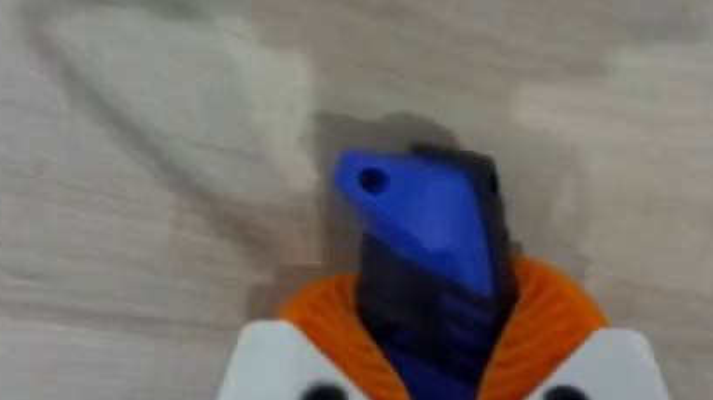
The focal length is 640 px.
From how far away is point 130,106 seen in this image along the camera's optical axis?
0.171 meters

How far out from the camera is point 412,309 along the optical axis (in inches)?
6.43

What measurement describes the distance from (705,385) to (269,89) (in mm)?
190

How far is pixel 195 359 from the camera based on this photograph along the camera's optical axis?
194 millimetres

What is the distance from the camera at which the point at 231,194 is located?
0.181 meters

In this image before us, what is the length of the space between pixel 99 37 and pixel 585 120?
0.136m

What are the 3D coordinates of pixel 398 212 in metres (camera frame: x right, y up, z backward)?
(0.011, -0.003, -0.166)

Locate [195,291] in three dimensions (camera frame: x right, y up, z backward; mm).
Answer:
(-46, -27, -188)

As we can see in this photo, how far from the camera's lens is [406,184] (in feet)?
0.548

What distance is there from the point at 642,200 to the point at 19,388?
19.6 cm

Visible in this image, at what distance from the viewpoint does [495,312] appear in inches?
6.28

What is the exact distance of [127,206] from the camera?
179 millimetres

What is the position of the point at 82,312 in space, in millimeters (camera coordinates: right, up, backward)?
(-76, -32, -185)

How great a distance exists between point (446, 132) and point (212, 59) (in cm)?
6.7

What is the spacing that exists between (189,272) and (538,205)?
10.6cm

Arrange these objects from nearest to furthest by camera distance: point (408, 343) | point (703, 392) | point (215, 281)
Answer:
1. point (408, 343)
2. point (215, 281)
3. point (703, 392)

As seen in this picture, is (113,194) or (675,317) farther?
(675,317)

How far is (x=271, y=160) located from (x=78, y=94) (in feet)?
0.164

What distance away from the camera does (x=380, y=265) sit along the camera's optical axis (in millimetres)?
168

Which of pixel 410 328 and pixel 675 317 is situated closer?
pixel 410 328

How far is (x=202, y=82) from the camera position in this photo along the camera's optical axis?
0.172m

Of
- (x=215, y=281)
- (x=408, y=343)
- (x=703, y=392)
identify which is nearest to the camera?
(x=408, y=343)
